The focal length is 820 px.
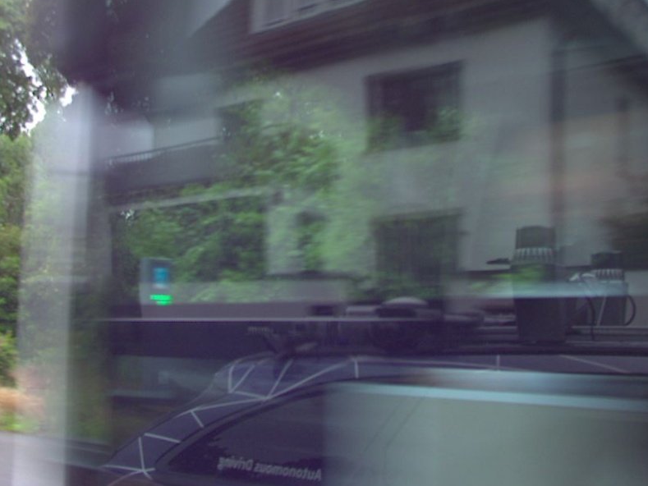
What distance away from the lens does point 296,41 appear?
4.63 ft

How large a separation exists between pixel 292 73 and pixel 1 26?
1.55 feet

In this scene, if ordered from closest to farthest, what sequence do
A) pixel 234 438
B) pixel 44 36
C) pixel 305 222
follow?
pixel 44 36, pixel 234 438, pixel 305 222

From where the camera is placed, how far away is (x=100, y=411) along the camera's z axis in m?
10.7

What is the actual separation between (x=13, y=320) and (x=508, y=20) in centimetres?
2727

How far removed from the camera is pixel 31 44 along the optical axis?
1354mm

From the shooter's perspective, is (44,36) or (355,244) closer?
(44,36)

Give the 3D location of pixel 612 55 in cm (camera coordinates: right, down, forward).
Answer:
(44, -28, 138)

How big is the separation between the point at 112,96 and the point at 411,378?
13063 millimetres

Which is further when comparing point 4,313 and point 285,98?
point 4,313

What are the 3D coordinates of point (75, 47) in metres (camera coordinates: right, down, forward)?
(-0.47, -0.36, 1.53)

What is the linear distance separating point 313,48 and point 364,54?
104 mm

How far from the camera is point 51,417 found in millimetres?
10743

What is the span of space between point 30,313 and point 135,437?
2007 centimetres

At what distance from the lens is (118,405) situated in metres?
10.0

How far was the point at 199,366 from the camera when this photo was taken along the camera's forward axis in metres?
17.0

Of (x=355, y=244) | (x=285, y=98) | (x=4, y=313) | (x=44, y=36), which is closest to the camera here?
(x=285, y=98)

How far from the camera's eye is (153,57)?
1340 mm

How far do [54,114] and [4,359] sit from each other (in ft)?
43.2

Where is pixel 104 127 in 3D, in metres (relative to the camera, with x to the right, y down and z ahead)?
(-0.42, -0.21, 1.54)

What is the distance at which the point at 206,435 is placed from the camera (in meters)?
9.13

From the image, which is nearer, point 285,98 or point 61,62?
point 285,98

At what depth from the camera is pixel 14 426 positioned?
10985 mm
